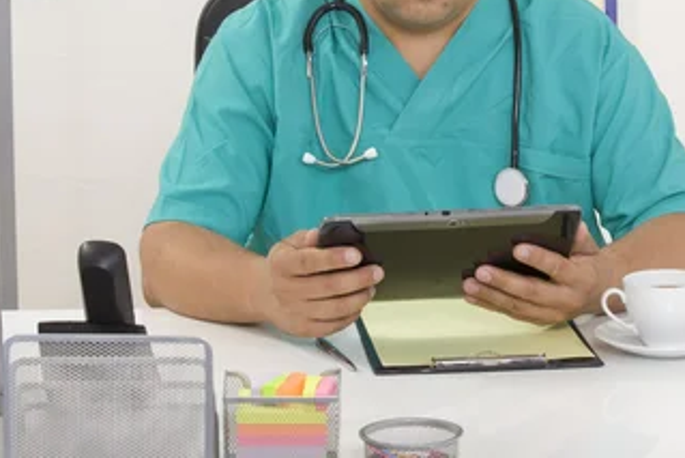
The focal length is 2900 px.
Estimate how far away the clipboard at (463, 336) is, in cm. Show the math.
Edge pixels: (360, 341), (584, 335)
True size parallel to the image plane ≈ 24.4 cm
Apparent size = √((584 − 360)² + (341 − 335)²) = 224 px
Depth = focal length × true size ÷ apparent size = 2900 × 24.4 ÷ 224 = 315.9 cm
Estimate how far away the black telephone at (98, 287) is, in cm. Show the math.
Edge pixels: (37, 327), (145, 327)
True size parallel to the image plane ≈ 9.4 cm
Apparent size = 145 − 37 = 108 px
Depth = focal length × true size ÷ apparent size = 2900 × 9.4 ÷ 108 = 252.4 cm
